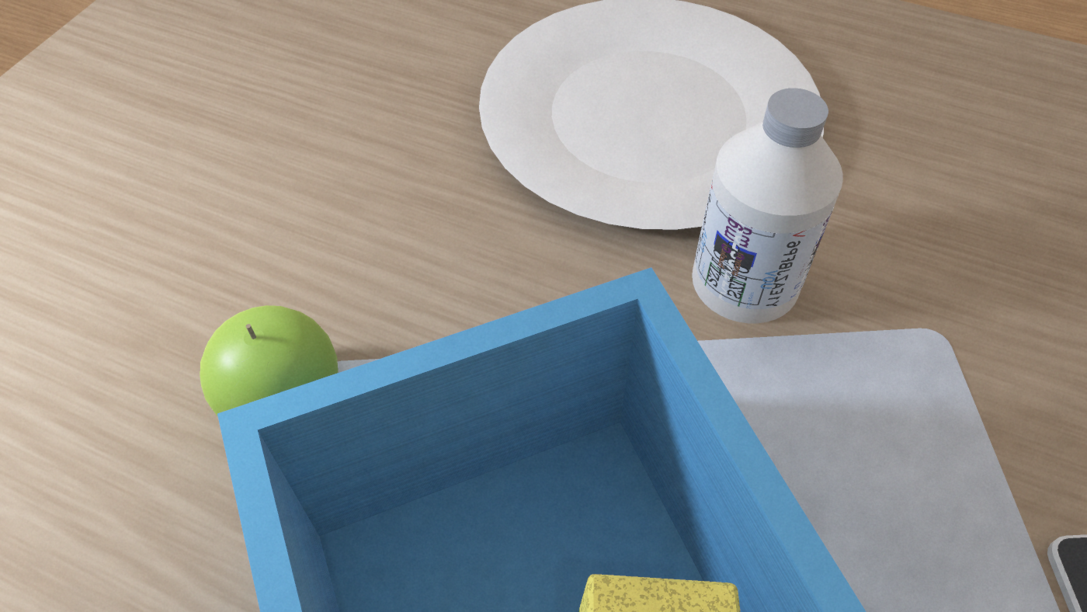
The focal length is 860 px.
Measured in 3D, the distance from the bottle near (767, 210) to the plate near (630, 106) is 8.6 inches.
The surface at (754, 50) lies at a distance from the surface at (143, 533) of about 20.9 inches.
The camera is separated from the plate near (630, 106) by 25.1 inches.
